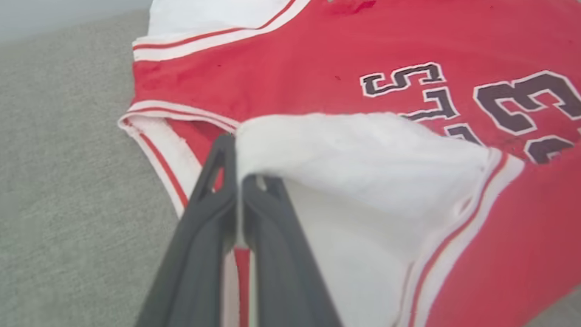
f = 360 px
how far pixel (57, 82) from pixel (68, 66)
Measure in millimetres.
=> About 21 mm
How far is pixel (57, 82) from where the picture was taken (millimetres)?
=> About 248 mm
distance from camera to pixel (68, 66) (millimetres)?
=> About 262 mm
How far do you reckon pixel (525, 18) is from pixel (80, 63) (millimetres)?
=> About 407 mm
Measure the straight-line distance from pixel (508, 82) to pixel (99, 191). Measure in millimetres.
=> About 299 mm
